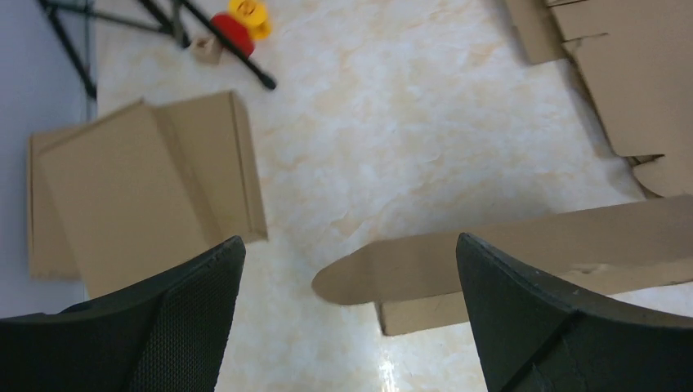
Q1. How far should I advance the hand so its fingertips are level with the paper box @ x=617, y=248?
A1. Looks like 4.2 cm.

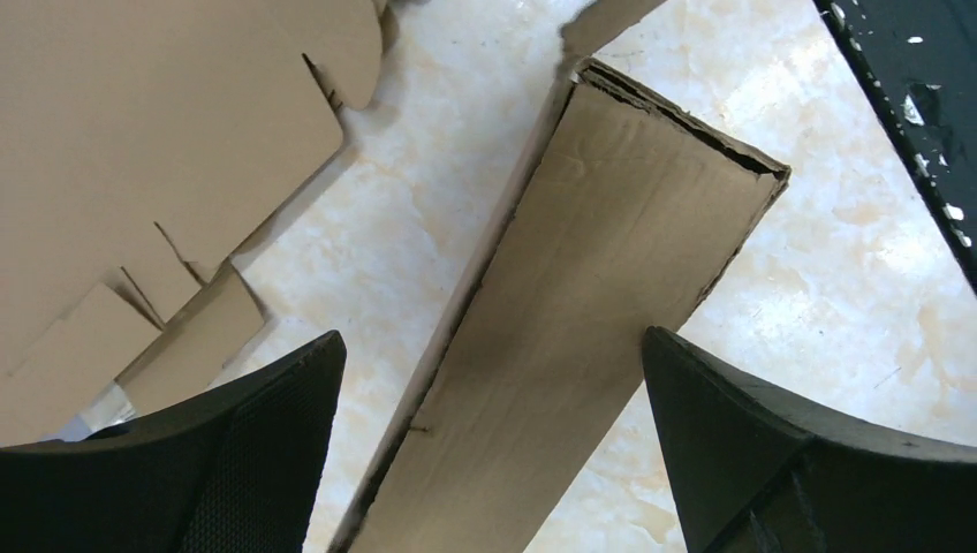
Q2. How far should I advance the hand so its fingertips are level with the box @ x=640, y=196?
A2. Looks like 2.2 cm.

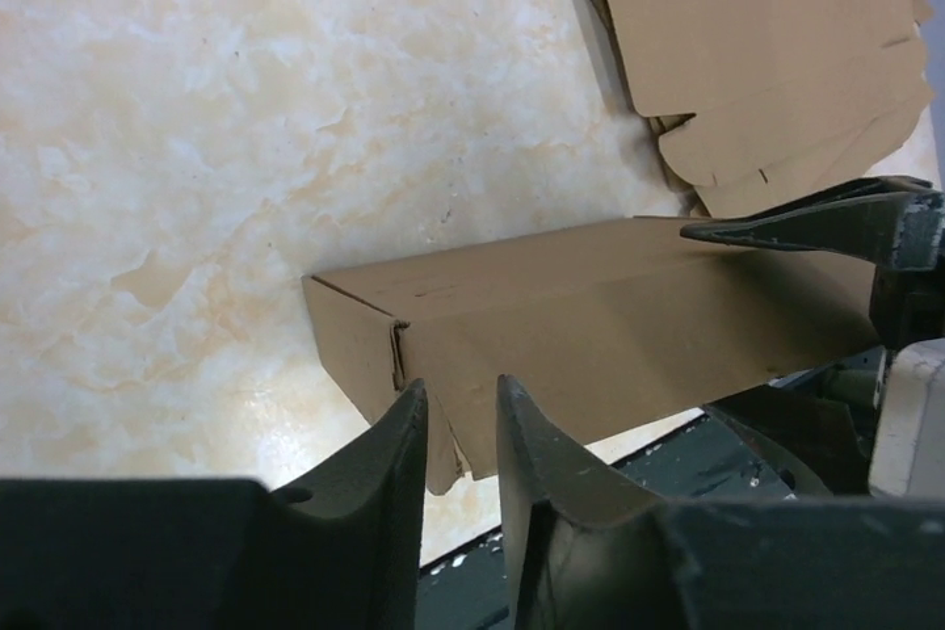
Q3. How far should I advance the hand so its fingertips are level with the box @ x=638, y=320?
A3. Looks like 4.3 cm.

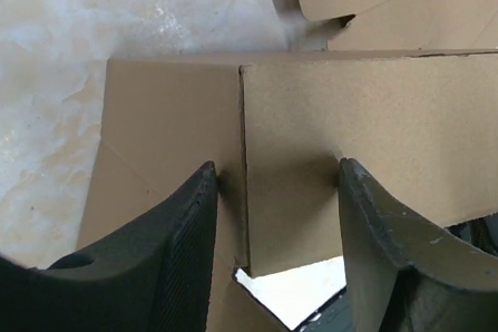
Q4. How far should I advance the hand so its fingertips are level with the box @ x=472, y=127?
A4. Looks like 3.1 cm.

